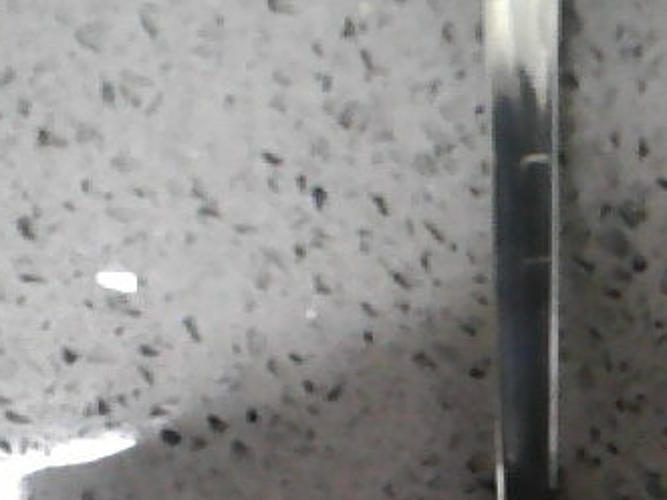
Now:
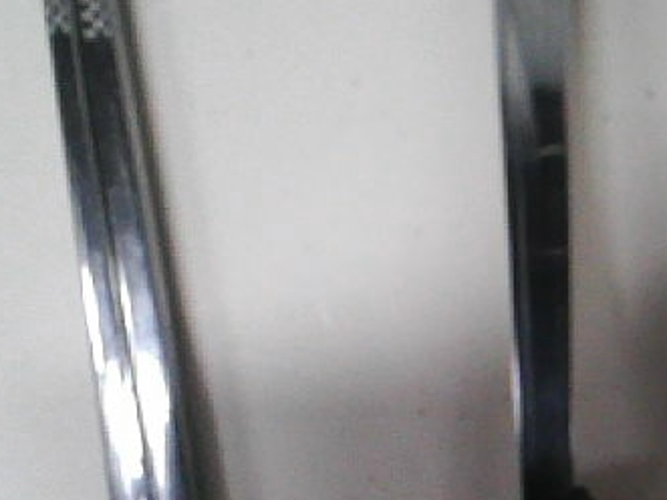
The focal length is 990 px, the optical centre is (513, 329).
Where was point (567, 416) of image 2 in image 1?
moved
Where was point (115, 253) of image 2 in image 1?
out of view
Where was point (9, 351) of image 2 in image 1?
out of view
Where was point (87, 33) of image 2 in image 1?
out of view
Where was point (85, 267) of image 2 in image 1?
out of view
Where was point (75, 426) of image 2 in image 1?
out of view
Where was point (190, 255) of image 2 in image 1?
out of view
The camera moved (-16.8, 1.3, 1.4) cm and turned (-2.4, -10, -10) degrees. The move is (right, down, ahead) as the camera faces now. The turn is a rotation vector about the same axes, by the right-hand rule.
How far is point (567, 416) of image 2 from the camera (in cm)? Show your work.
Same point in image 1: it moved, so can't triangulate
Depth by eye: about 12.3 cm
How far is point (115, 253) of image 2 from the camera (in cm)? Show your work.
Same point in image 1: out of view, so can't triangulate
Depth by eye: about 12.7 cm
